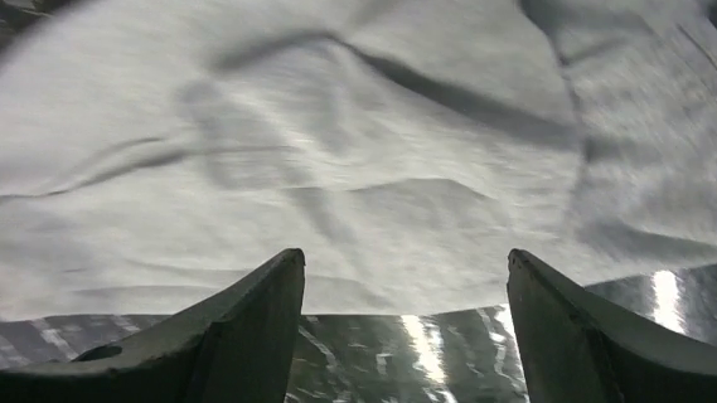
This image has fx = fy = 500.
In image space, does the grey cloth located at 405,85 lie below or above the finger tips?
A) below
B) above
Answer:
B
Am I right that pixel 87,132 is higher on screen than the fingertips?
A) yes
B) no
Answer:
A
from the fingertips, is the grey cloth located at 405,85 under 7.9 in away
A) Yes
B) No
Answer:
A
